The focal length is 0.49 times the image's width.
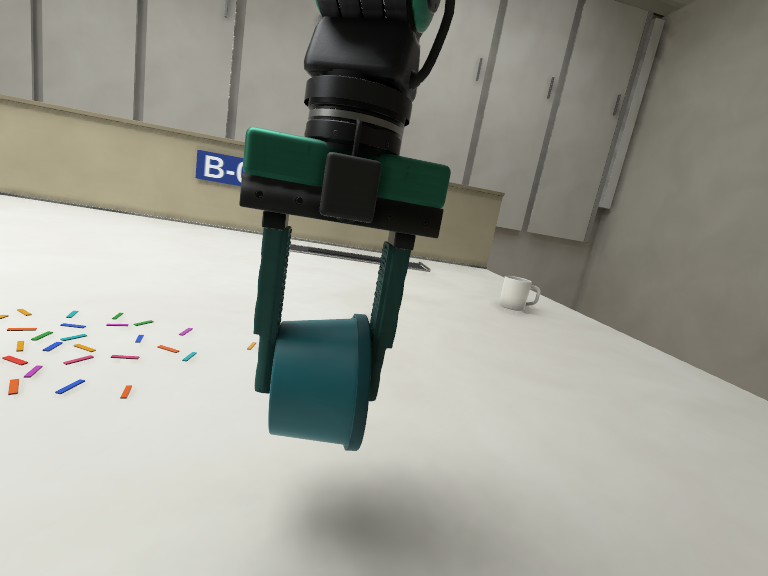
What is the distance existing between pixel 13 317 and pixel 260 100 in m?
2.48

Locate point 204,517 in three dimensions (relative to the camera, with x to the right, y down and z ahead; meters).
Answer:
(-0.137, 0.175, 0.296)

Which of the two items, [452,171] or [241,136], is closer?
[241,136]

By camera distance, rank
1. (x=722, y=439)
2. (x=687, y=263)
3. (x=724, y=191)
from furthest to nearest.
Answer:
1. (x=687, y=263)
2. (x=724, y=191)
3. (x=722, y=439)

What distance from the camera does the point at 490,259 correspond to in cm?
323.9

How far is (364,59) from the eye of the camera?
226 mm

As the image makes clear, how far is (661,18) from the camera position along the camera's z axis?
9.699ft

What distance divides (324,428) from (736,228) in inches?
113.47

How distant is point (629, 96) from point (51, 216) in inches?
147.05

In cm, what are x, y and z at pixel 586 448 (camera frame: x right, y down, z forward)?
(25.6, 20.3, 49.0)

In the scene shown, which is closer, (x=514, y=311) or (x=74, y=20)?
(x=514, y=311)

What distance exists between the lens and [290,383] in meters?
0.26

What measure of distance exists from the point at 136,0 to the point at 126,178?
147.4cm

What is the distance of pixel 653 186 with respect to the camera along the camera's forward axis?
2.82 meters

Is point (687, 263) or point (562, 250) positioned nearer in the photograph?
point (687, 263)

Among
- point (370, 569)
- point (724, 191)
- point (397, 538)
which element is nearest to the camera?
point (370, 569)

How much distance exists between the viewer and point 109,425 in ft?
1.24

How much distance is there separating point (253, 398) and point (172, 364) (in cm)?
13.5

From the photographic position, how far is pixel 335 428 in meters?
0.27

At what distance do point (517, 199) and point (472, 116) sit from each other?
73.1 cm

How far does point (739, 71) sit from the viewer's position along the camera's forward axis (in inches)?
91.69

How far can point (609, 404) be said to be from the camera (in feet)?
2.09

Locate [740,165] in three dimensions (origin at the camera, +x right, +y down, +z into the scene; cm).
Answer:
(207.1, -71.2, 225.2)
